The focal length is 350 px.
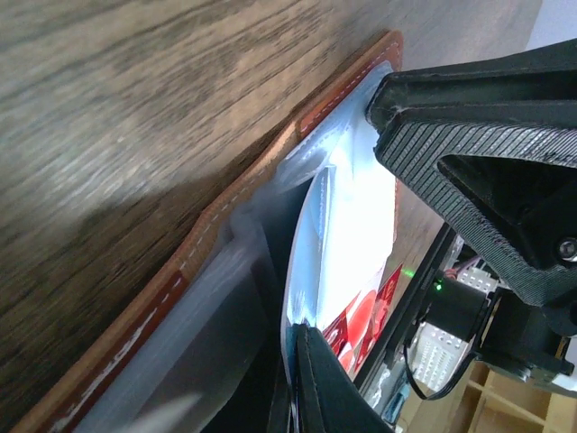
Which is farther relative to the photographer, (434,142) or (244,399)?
(434,142)

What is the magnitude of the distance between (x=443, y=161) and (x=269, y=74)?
0.05m

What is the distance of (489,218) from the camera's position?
0.10 m

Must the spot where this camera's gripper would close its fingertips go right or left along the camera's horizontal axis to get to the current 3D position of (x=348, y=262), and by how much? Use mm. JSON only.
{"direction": "right", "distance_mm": 23}

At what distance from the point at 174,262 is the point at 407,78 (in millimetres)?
77

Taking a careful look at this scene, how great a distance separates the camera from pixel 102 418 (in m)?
0.06

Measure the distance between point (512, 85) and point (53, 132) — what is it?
4.21 inches

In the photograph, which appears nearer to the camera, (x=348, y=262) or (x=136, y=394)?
(x=136, y=394)

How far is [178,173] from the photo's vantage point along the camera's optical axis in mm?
63

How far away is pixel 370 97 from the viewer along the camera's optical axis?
4.26 inches

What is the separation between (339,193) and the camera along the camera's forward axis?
11.3 centimetres

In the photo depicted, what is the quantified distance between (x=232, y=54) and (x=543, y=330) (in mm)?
403

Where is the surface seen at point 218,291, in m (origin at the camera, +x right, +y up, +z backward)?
(-0.017, -0.017, -0.081)

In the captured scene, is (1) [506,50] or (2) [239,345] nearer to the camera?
(2) [239,345]

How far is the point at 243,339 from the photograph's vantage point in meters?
0.10

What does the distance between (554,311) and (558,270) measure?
0.02 metres

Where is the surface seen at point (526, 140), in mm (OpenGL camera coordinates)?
(54, 18, -80)

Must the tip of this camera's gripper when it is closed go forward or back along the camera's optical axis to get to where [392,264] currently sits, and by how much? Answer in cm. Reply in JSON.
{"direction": "forward", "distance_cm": 15.3}

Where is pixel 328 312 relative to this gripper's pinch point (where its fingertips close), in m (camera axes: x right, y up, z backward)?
(0.015, -0.004, -0.053)

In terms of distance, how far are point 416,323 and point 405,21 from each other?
14.66 inches

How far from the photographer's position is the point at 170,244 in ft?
0.22

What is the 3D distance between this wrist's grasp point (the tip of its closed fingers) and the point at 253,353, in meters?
0.02

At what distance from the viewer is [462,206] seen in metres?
0.10

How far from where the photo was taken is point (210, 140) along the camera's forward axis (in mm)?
66

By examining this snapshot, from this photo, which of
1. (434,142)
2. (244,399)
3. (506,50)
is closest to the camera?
(244,399)

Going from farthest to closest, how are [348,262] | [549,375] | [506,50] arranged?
1. [549,375]
2. [506,50]
3. [348,262]

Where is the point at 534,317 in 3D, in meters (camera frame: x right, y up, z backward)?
(0.242, -0.098, -0.350)
